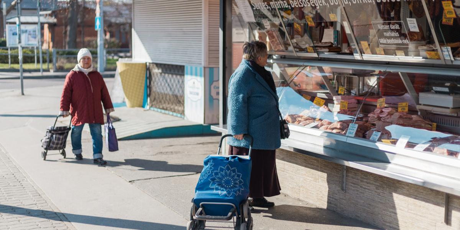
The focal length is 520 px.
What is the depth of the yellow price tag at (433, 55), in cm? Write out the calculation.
Edges: (426, 54), (439, 55)
Physical size ~ 13.2 cm
Size in pixels = sqrt((439 - 426)**2 + (55 - 54)**2) = 13 px
Depth = focal length * physical size / size in pixels = 520 * 13.2 / 13 = 528.0 cm
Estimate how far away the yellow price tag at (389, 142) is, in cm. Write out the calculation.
Edges: (381, 141), (396, 142)
Physical size ~ 15.3 cm
Size in pixels = sqrt((396 - 381)**2 + (142 - 141)**2) = 15 px
Depth = focal length * physical size / size in pixels = 520 * 15.3 / 15 = 530.4 cm
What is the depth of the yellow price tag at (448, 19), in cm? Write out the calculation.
Edges: (444, 12), (443, 24)
Physical size ~ 10.9 cm
Size in pixels = sqrt((444 - 443)**2 + (24 - 12)**2) = 12 px
Depth = focal length * physical size / size in pixels = 520 * 10.9 / 12 = 472.3 cm
